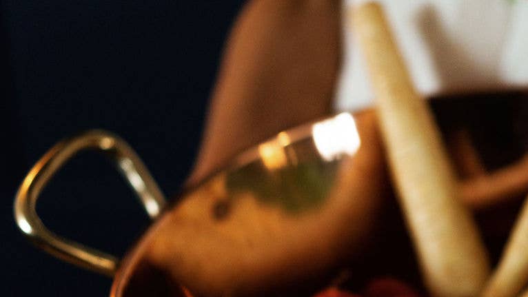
> What distance separates point x=158, y=45 from the camera?
(a) 45.0 inches (b) 172.2 inches (c) 88.0 inches
(a) 45.0 inches
> Does point x=327, y=54 appear deeper in the image than the brass handle?
(a) Yes (b) No
(a) Yes
> How much is the distance from the brass handle at x=57, y=162 to the parsnip at x=420, y=169?
(a) 17.5 inches (b) 34.8 inches (c) 8.8 inches (d) 69.0 inches
(c) 8.8 inches
> Next: point x=455, y=1 or point x=48, y=31, which is closer to the camera?
(a) point x=48, y=31 (b) point x=455, y=1
(b) point x=455, y=1
> the depth at the parsnip at x=420, y=169?
(a) 7.6 inches (b) 15.9 inches (c) 33.3 inches
(c) 33.3 inches
> Please determine how far apart point x=48, y=31 and point x=158, y=45 are.
(a) 0.7 inches (b) 1.3 inches (c) 3.7 inches (d) 2.2 inches
(c) 3.7 inches
> If I drew a straight line from point x=455, y=1 to point x=327, y=54, how long would it be?
(a) 1.5 inches (b) 3.7 inches (c) 2.3 inches
(b) 3.7 inches
